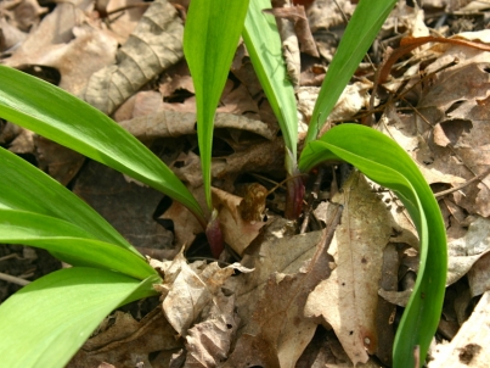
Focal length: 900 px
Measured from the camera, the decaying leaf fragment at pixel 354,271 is 367 mm away.
